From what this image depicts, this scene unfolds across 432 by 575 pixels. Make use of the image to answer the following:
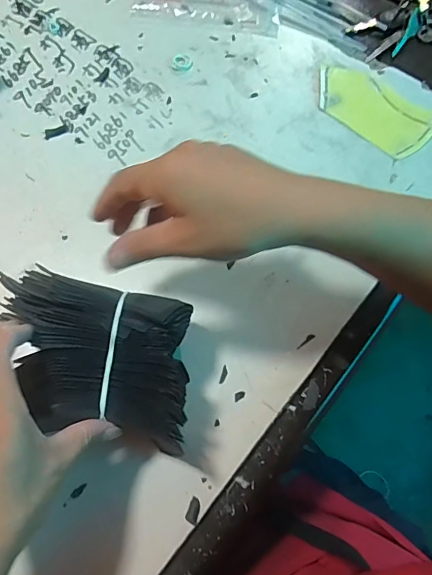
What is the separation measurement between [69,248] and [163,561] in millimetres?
277

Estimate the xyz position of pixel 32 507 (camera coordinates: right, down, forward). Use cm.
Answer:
(-10.1, 12.1, 23.3)

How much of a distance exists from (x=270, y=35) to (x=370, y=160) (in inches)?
7.42

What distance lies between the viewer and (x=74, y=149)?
1.491 feet

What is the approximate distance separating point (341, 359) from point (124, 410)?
0.631ft

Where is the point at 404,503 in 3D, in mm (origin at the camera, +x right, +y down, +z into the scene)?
(446, 514, 1046)

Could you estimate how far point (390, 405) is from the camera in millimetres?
1108

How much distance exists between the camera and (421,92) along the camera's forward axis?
480 millimetres

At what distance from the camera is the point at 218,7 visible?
51.7 cm

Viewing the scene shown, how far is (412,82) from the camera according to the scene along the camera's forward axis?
48.3 centimetres

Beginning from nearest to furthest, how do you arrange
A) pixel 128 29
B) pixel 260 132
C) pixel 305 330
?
pixel 305 330 → pixel 260 132 → pixel 128 29

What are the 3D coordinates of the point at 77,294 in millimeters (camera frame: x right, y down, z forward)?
(-101, 6, 320)

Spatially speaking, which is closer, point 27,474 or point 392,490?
point 27,474

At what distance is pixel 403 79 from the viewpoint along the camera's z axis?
0.484 m

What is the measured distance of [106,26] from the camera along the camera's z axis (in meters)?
0.513

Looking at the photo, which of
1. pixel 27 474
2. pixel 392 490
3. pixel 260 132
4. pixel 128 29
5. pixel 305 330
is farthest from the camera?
pixel 392 490

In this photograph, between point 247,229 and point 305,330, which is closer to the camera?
point 247,229

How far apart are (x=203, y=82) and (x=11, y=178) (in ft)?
0.736

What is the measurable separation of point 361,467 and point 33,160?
3.278ft

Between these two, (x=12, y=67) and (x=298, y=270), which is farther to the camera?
(x=12, y=67)

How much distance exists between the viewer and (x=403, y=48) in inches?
20.22

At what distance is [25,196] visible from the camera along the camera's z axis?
43.2 centimetres

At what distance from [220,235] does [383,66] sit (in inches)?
14.18
